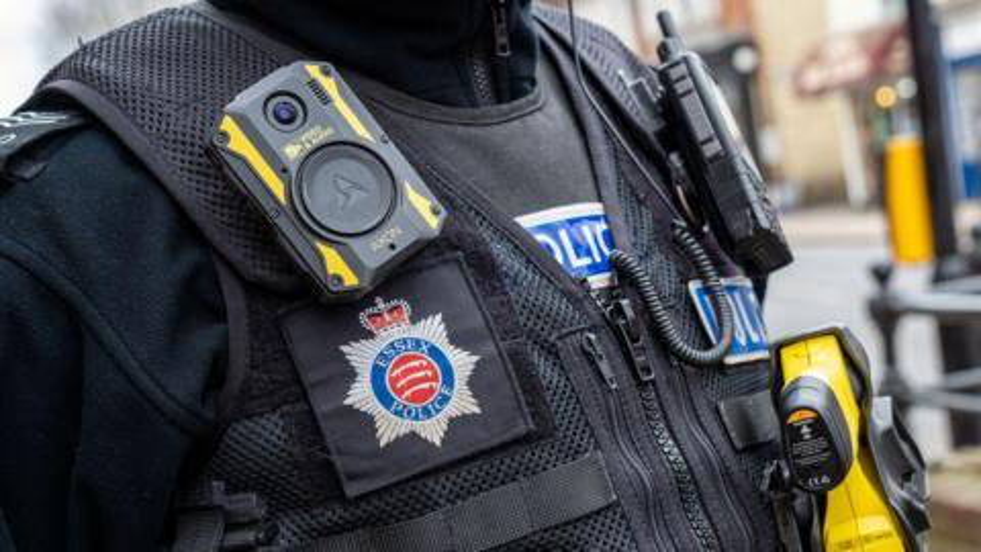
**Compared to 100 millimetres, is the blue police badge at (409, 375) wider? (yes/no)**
No.

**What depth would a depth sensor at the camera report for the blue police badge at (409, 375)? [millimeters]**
825 millimetres.

